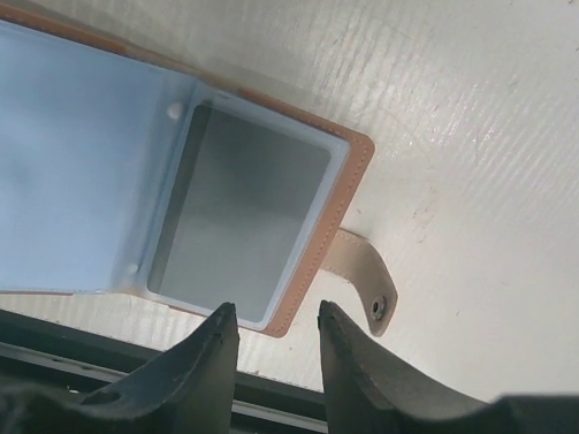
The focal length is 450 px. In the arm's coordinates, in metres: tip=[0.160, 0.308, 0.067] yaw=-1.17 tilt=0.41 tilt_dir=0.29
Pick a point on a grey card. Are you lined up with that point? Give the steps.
Grey card: pixel (241, 213)
Spot straight below the gripper: (273, 243)
Offset right in the image: about -0.014 m
Offset up in the image: about 0.013 m
Image right, in the arm's axes = (cos(yaw), sin(yaw)) = (cos(-1.17), sin(-1.17)) = (0.390, -0.921)
Image up, in the arm's axes = (-sin(yaw), cos(yaw)) = (0.921, 0.390)
Move = offset right * image right + offset up * image up = -0.014 * (0.390, -0.921) + 0.013 * (0.921, 0.390) = (0.007, 0.018) m
Goal = tip + move = (0.160, 0.308) + (0.007, 0.018) = (0.167, 0.326) m
Length of the move = sqrt(0.007^2 + 0.018^2) = 0.019 m
Lined up (within 0.02 m)? 0.019 < 0.02, so yes
